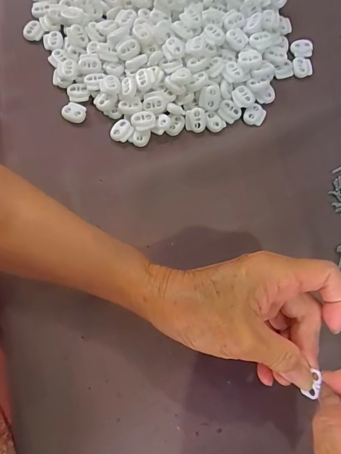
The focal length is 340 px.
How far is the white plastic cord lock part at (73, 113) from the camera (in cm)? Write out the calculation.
Edge pixels: (61, 113), (86, 113)
True size ~ 2.4 cm
Apparent size = 86 - 61 = 25 px
Depth = focal length * true size / apparent size = 340 * 2.4 / 25 = 32.6 cm
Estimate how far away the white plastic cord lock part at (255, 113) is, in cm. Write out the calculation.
Edge pixels: (260, 105), (248, 125)
True size ~ 2.2 cm
Apparent size = sqrt((260 - 248)**2 + (125 - 105)**2) = 23 px
Depth = focal length * true size / apparent size = 340 * 2.2 / 23 = 32.5 cm
